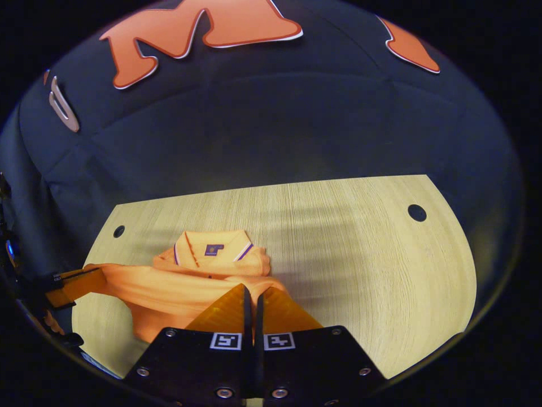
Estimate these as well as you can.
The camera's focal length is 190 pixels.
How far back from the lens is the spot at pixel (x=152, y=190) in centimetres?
47.4
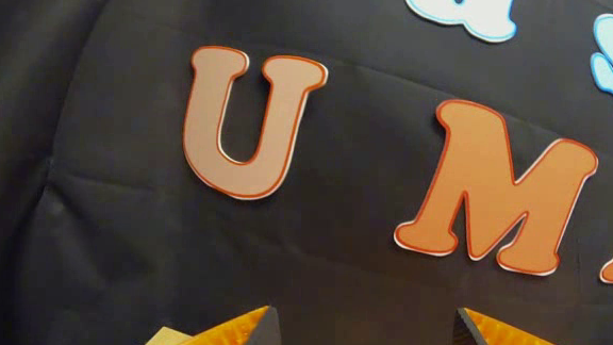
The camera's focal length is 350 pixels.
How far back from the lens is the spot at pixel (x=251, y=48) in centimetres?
65.7
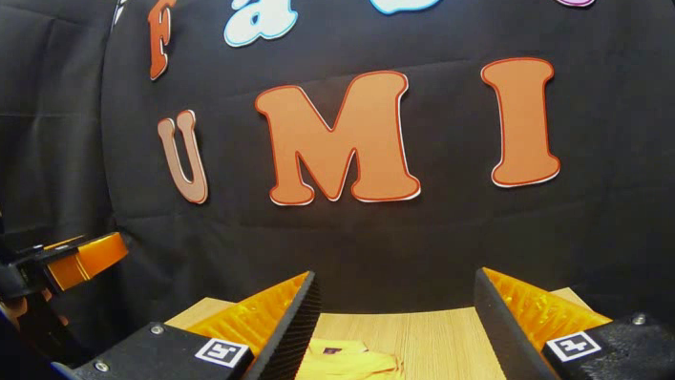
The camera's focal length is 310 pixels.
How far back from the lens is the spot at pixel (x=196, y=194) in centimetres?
81.0
